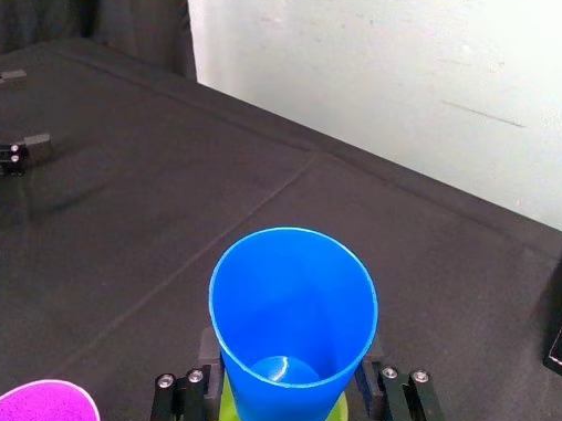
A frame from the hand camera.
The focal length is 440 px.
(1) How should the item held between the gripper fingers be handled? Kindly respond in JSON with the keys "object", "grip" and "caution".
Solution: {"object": "blue plastic cup", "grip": "hold the outer wall from opposite sides with gentle, even pressure", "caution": "avoid squeezing hard enough to deform the wall, and keep the cup upright while moving it"}
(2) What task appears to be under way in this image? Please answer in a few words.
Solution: Grasping or stacking plastic cups
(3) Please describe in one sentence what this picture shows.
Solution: A blue plastic cup stands between the dark fingers of a gripper, with a yellow-green object beneath it, a pink object at the lower left, and a black cloth-covered surface extending to a pale wall.
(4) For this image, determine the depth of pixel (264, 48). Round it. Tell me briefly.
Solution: That's 88 centimeters.
